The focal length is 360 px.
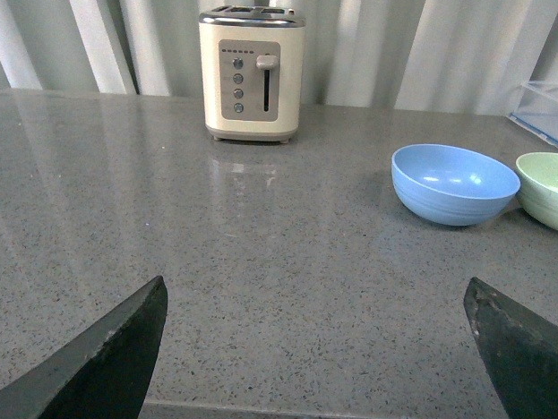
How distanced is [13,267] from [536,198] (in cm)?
52.2

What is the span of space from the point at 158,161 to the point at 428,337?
415mm

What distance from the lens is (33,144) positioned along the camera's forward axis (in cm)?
55.4

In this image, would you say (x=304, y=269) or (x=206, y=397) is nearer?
(x=206, y=397)

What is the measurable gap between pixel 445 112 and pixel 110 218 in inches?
28.23

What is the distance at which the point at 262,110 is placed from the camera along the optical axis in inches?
20.81

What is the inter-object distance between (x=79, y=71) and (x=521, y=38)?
0.93 meters

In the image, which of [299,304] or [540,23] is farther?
[540,23]

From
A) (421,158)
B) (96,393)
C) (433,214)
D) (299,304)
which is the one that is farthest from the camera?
(421,158)

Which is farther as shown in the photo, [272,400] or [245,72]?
[245,72]

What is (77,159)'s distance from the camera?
0.51 meters

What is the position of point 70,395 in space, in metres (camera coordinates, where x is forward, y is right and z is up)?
(0.060, -0.036, -0.032)

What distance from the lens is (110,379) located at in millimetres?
72

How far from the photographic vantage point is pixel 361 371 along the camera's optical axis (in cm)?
23.8

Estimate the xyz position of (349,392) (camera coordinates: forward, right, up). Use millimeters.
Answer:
(225, 45, -117)

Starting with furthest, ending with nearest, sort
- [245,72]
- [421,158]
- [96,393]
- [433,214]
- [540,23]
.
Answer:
[540,23] > [245,72] > [421,158] > [433,214] > [96,393]

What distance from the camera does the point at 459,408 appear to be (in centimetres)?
21.8

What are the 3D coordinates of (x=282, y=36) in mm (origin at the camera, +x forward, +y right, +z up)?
(475, 5, 230)

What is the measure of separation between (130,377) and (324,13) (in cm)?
75.5

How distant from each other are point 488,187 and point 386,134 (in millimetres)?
268

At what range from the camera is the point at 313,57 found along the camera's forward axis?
737mm

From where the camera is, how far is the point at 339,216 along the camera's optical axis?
1.324 feet

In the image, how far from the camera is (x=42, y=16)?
0.73m
